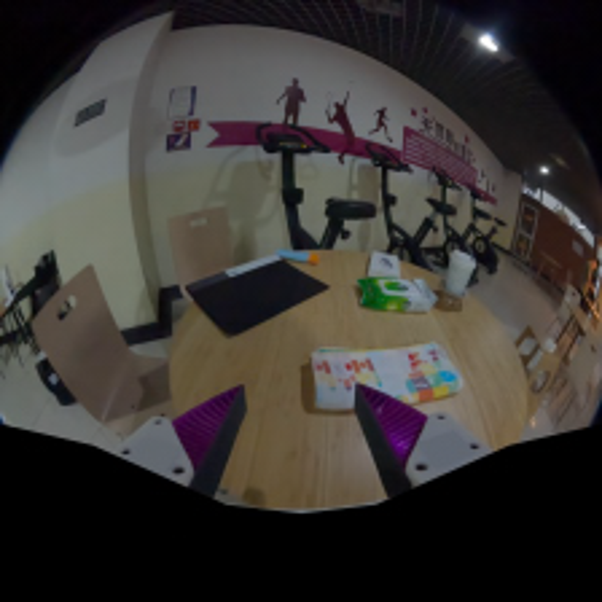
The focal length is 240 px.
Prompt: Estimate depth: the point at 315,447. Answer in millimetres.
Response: 279 millimetres

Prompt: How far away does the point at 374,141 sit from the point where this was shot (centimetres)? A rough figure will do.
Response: 206 centimetres

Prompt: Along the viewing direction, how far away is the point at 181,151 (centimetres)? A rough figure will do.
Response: 137 centimetres

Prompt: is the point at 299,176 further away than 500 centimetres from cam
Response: no

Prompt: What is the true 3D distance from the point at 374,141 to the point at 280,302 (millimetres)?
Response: 2453 millimetres

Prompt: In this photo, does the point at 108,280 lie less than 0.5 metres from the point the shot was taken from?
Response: no

